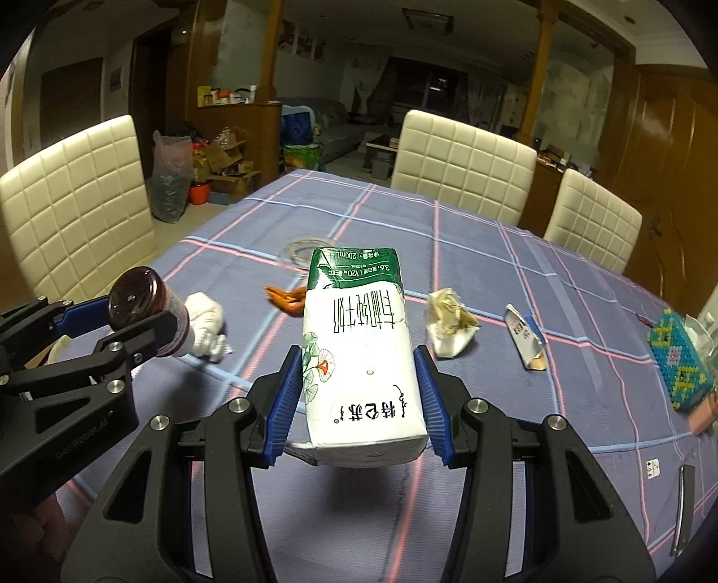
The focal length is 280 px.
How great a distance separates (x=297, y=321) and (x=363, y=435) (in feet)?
0.62

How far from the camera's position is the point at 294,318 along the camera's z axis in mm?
266

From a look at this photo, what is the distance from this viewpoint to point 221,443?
0.188ft

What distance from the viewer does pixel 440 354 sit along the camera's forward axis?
0.25 metres

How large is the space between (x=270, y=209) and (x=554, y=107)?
98.32 inches

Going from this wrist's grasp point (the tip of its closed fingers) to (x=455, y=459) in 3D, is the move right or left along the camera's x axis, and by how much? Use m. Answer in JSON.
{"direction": "right", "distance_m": 0.025}

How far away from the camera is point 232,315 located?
0.25 meters

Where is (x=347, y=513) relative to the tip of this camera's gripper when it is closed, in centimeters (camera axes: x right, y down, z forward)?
(-0.8, 11.1, 0.7)

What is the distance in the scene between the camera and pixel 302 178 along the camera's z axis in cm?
58.6

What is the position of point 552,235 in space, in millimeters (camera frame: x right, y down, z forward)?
(579, -155, 669)

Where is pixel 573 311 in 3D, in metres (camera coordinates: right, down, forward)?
(0.352, 0.040, 0.351)

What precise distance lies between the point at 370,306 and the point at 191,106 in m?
2.87

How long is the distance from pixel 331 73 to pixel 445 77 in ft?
7.60

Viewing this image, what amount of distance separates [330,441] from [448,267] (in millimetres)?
342

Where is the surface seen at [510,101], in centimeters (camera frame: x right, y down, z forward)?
(256.3, -313.2, 334.9)

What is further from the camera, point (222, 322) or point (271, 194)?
point (271, 194)

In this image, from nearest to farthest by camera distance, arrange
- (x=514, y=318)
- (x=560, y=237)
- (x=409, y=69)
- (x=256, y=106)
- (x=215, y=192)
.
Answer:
(x=514, y=318) → (x=560, y=237) → (x=256, y=106) → (x=215, y=192) → (x=409, y=69)

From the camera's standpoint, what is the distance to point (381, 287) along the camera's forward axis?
0.13m

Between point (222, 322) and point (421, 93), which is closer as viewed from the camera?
point (222, 322)

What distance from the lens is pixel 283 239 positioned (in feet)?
1.22

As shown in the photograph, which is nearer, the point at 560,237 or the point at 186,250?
the point at 186,250

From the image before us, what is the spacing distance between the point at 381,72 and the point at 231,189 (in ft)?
15.12

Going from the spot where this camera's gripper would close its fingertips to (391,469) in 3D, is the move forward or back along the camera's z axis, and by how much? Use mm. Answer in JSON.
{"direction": "forward", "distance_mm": 37}

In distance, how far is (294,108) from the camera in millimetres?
2309

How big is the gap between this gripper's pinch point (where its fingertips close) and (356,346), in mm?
25

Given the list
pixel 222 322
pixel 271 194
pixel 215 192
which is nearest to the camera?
pixel 222 322

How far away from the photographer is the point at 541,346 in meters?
0.23
